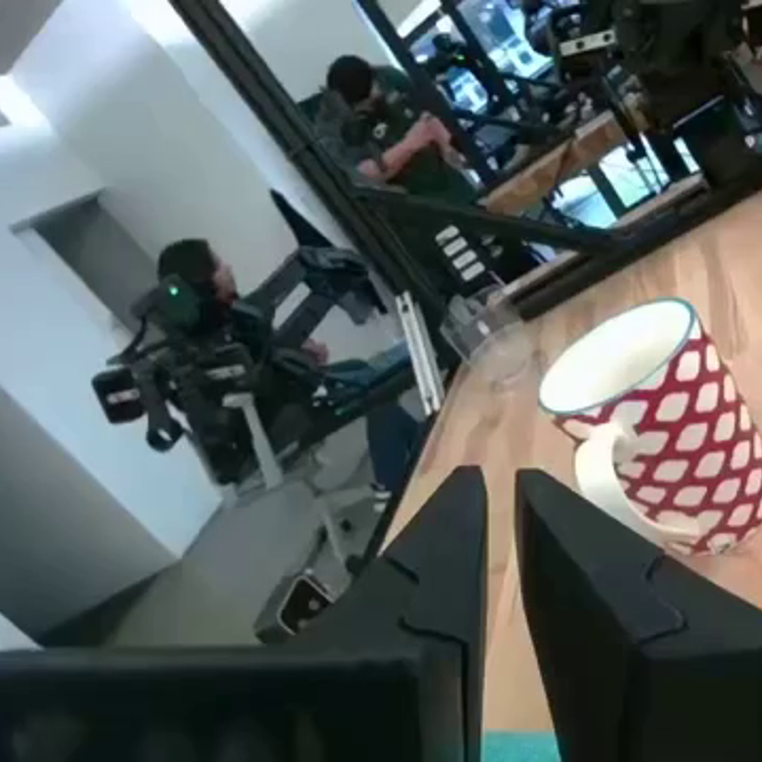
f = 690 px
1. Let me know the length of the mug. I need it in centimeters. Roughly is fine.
12
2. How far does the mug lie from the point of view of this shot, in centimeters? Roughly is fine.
29
